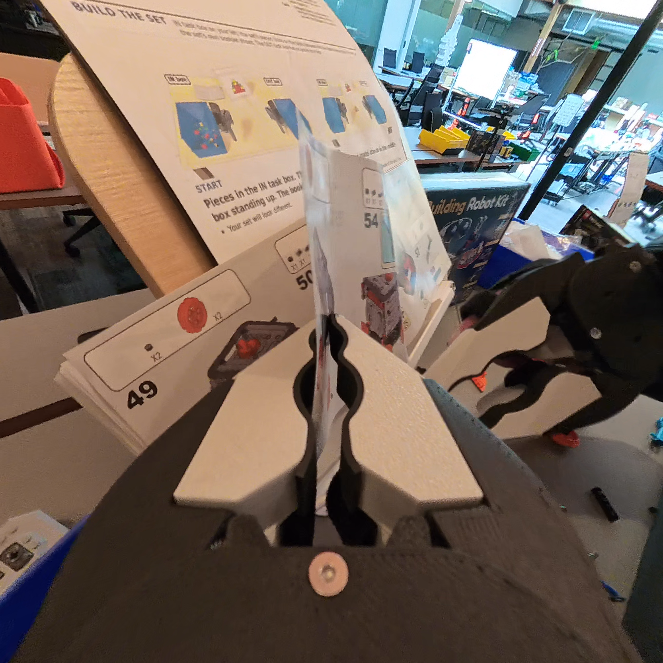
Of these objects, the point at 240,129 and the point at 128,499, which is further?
the point at 240,129

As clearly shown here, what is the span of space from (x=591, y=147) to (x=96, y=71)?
6538mm

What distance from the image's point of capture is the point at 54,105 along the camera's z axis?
12.2cm

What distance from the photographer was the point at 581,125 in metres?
1.369

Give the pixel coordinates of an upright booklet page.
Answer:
(320,234)

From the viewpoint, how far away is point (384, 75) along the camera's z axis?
527.2 centimetres

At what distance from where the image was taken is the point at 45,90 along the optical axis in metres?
1.389

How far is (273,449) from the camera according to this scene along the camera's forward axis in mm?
72

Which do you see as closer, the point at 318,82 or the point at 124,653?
the point at 124,653

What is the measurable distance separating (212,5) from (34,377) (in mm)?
397

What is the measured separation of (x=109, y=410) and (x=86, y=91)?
0.403 feet

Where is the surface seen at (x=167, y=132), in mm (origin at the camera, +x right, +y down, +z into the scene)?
(-73, -87, 148)

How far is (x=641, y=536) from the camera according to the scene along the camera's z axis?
14.70 inches

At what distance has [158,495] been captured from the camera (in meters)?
0.062

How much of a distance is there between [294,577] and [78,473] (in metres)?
0.361

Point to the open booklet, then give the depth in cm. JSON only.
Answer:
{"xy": [147, 366], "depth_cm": 12.3}

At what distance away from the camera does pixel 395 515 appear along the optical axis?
0.065 metres

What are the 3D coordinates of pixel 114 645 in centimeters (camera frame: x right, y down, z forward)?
(-2.9, 4.1, 4.0)

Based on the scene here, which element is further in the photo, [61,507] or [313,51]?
[61,507]
